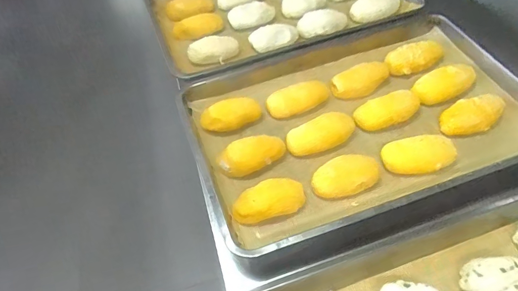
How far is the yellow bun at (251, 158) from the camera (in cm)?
65.3
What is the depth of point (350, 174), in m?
0.592
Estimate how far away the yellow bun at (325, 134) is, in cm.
68.1
